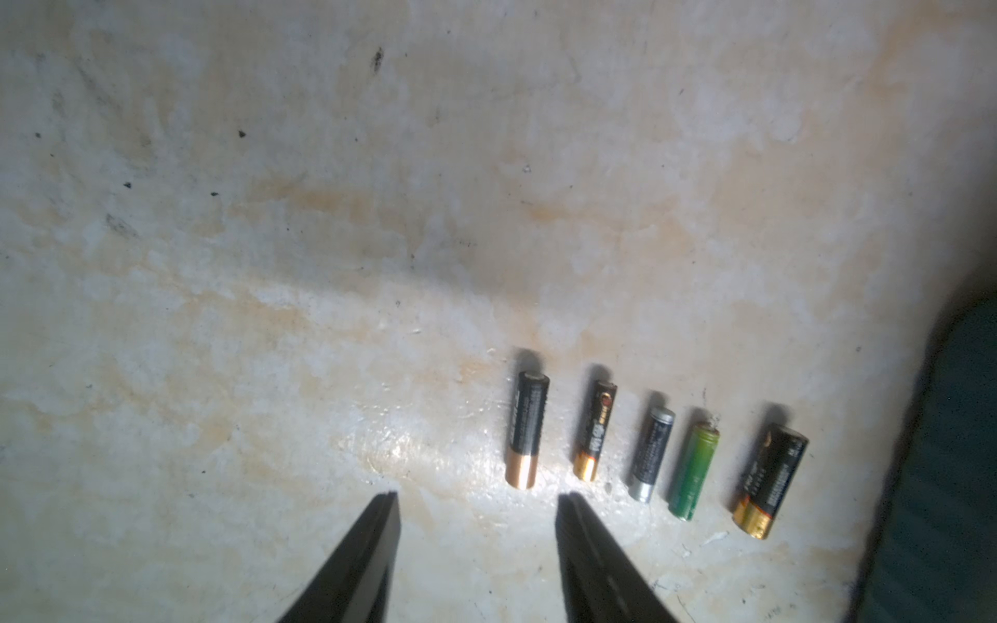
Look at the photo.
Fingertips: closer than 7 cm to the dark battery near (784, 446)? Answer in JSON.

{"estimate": false}

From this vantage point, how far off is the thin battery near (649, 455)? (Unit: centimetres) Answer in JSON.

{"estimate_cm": 15.8}

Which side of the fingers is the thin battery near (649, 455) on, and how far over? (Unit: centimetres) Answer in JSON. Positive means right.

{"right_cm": 7.4}

